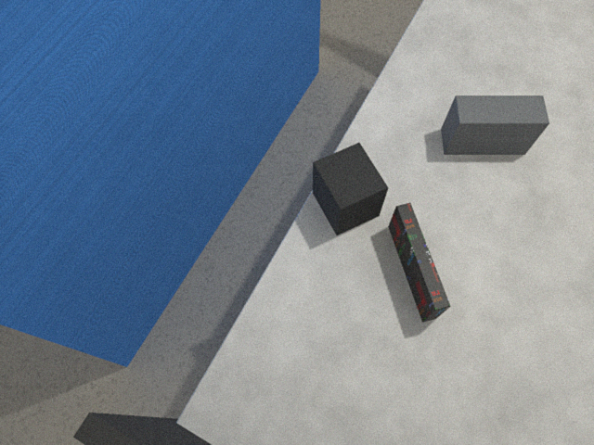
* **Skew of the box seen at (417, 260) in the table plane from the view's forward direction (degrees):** 11
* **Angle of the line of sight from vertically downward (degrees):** 23
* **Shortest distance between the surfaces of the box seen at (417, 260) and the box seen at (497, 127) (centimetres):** 13
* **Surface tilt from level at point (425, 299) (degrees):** 90
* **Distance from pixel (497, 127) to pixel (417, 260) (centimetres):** 23
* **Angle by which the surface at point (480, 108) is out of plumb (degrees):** 90
